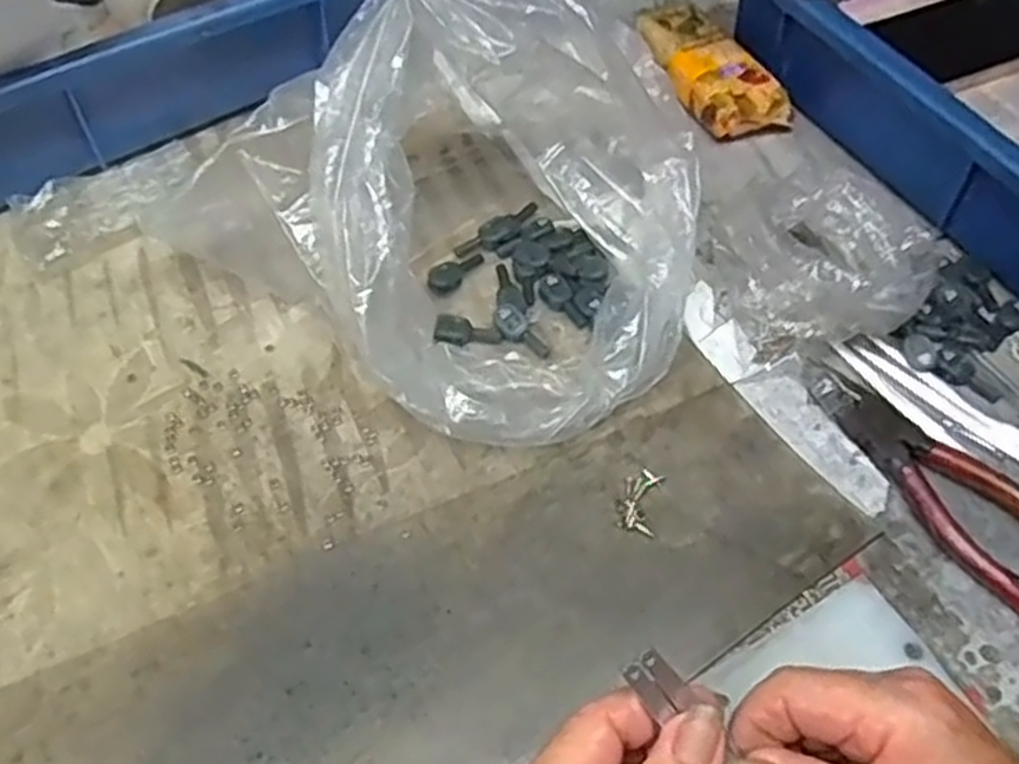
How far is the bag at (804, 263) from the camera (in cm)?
44.8
